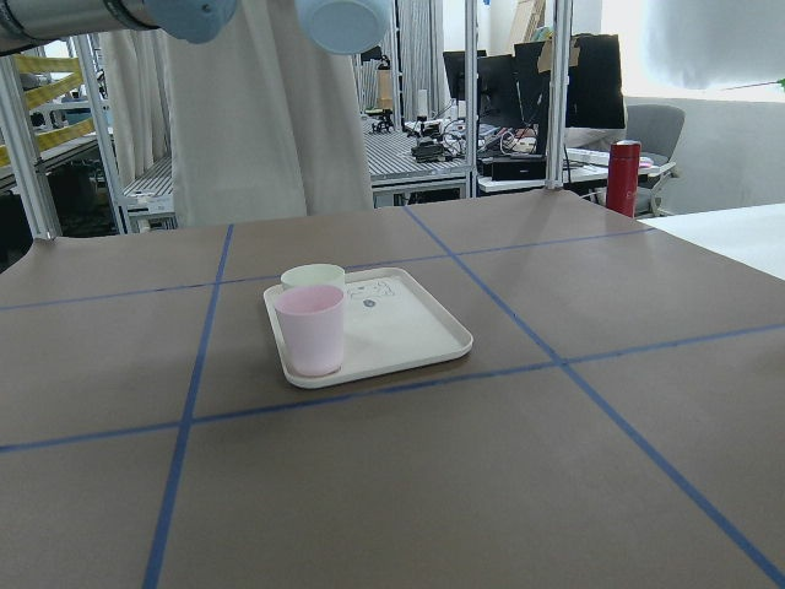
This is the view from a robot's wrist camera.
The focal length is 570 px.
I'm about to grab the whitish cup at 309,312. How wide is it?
Roughly 6.5 cm
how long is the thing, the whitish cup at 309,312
Roughly 10.2 cm
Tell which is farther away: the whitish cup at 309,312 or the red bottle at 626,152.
The red bottle
